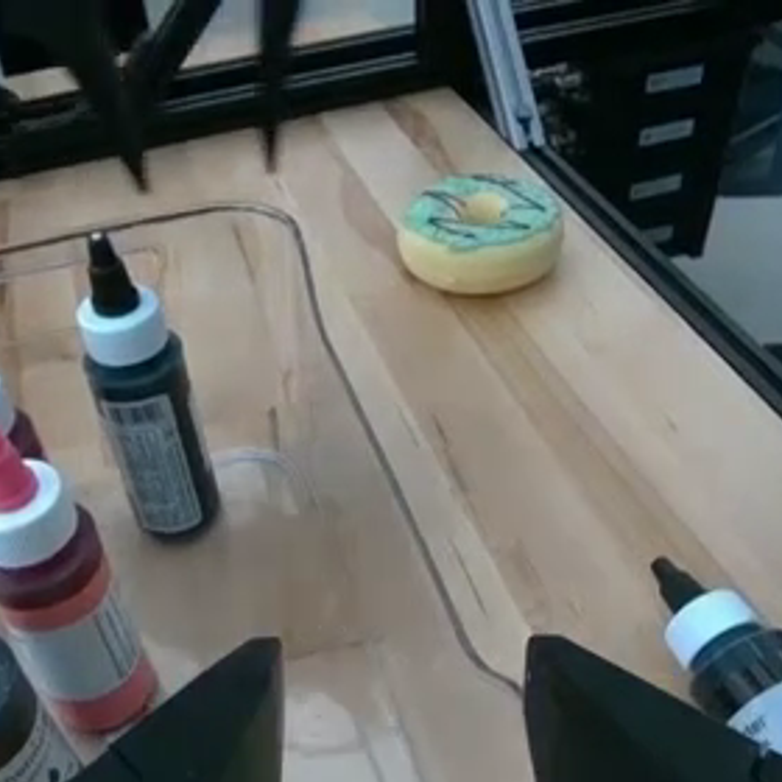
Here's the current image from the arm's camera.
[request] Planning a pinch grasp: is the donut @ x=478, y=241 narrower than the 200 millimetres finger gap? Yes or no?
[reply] yes
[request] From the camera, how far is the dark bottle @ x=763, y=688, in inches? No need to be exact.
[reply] 10 inches
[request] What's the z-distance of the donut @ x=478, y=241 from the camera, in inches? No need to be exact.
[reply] 17 inches
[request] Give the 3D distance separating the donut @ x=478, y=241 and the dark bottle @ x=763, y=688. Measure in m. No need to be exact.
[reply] 0.26 metres
